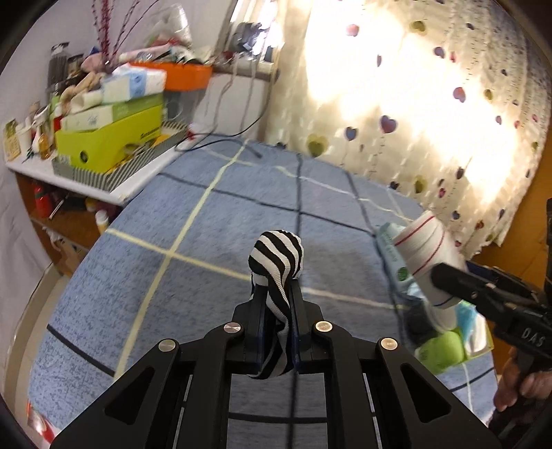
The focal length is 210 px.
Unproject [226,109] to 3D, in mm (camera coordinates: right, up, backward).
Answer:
(-167, 425, -639)

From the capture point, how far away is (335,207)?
1.435ft

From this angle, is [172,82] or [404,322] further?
[172,82]

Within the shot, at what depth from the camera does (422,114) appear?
51.4 cm

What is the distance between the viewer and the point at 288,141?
62.5 centimetres

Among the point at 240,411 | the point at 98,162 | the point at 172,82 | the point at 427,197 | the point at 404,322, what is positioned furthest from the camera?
the point at 427,197

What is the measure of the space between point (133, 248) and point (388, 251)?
15.73 inches

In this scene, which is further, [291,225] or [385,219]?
[385,219]

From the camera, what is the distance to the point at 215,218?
1.016 ft

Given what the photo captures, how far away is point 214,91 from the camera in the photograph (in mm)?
593

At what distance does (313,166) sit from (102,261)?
1.775 ft

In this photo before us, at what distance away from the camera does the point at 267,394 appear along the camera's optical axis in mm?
155

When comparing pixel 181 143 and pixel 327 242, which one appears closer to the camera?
pixel 327 242

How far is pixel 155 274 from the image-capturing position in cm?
21.2

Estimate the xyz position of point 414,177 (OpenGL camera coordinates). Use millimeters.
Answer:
(566, 220, -700)

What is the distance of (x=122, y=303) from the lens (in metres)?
0.172

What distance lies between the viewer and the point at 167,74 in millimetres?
376

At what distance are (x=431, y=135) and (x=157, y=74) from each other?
88.3 cm

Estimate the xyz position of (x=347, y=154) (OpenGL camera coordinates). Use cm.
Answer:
(23.6, 25.0, -62.5)

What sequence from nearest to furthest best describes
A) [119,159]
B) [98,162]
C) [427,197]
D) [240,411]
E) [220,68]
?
[240,411], [98,162], [119,159], [220,68], [427,197]

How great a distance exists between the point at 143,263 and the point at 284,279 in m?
0.194

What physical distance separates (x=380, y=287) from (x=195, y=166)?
409 millimetres

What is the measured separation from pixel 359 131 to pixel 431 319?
1.931 ft
